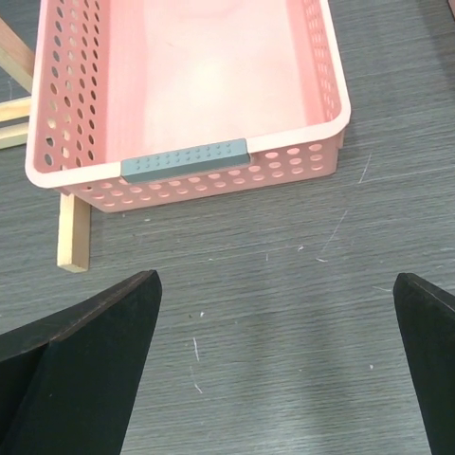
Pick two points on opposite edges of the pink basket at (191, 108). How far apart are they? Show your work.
Real span ≈ 21.3 cm
Edges: (31, 106), (350, 106)
Apparent span = 350 − 31 = 319 px
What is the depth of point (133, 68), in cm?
38.0
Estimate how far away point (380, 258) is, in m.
0.297
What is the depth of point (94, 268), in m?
0.323
